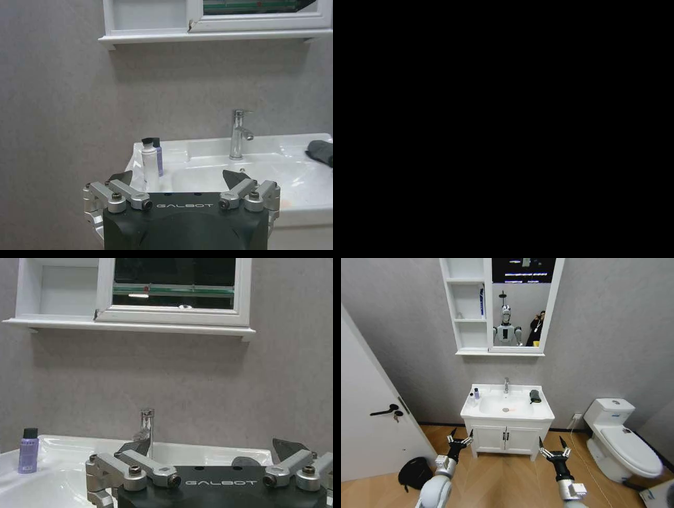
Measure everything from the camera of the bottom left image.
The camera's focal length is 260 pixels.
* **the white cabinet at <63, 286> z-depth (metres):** 0.92
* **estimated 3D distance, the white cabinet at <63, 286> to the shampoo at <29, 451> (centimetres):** 58
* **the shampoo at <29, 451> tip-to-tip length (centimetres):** 12
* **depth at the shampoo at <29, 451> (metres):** 0.71
